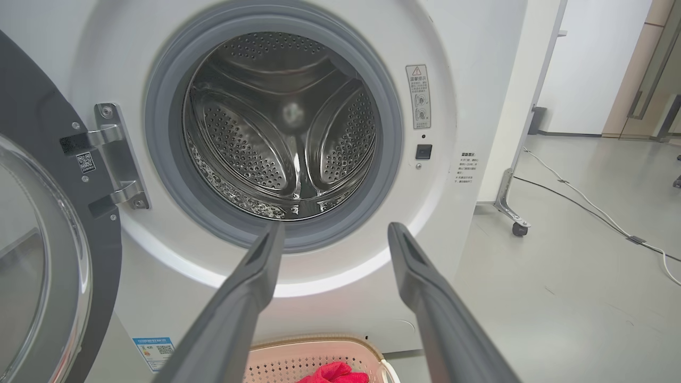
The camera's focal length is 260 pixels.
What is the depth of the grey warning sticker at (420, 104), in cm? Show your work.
Physical size ~ 6.9 cm
Edge pixels: (415, 65), (424, 127)
Size in pixels = sqrt((424 - 415)**2 + (127 - 65)**2) = 63 px
Depth = focal length * physical size / size in pixels = 260 * 6.9 / 63 = 28.5 cm
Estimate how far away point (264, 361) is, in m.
0.426
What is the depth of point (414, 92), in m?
0.290
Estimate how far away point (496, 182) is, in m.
1.071
